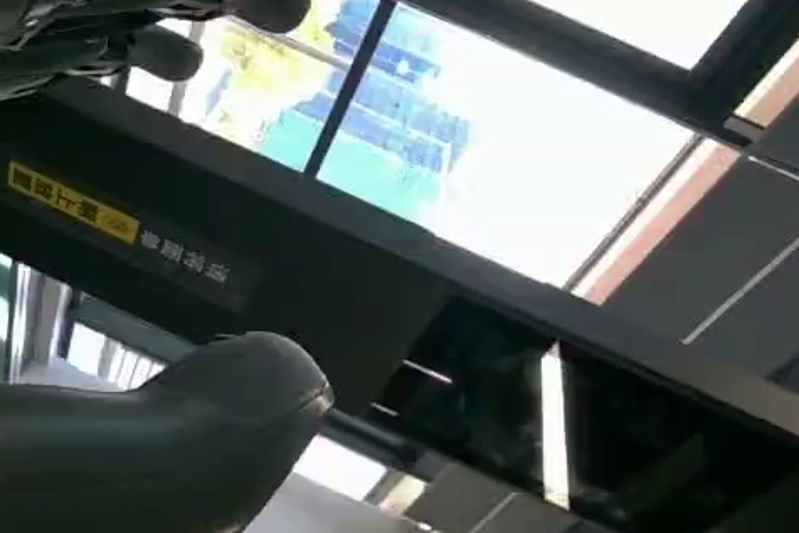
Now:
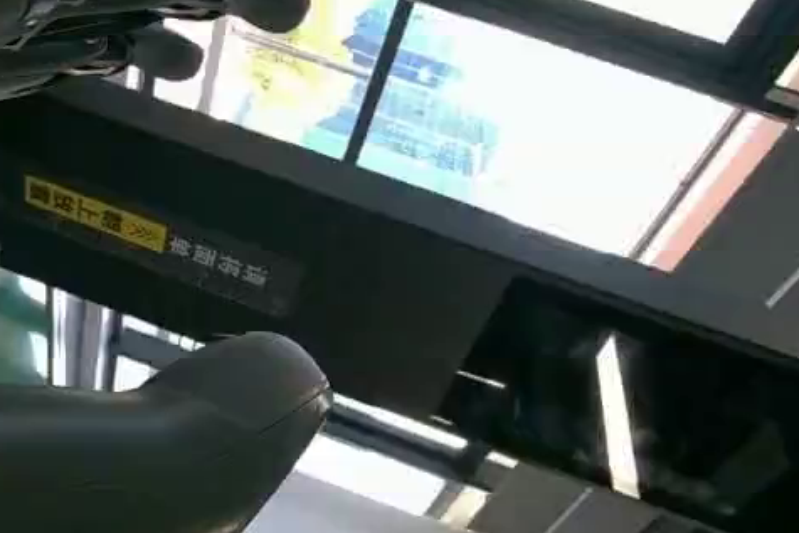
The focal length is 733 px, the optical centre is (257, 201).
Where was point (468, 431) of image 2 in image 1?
[401, 429]
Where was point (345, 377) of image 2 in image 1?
hidden
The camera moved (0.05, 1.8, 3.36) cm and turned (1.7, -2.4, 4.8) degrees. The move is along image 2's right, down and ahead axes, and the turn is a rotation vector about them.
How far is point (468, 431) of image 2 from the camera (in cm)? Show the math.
Match in image 1: (401, 429)
Lens distortion: small
With the camera's turn undone = (401, 429) rotated by (-1.7, 2.4, -4.8) degrees = (455, 441)
Parallax in x = 455 − 468 = -13 px
Pixels from centre = 455 − 257 = 198 px
Depth = (focal length × move right − pixels from centre × move ahead) / parallax = (733 × 0.05 − 198 × 3.36) / (-13) = (36.65 − 665.28) / (-13) = -628.63 / (-13) = 48.4 cm
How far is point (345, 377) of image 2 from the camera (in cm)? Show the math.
Match in image 1: hidden, so can't triangulate
Depth by eye ≈ 49.8 cm
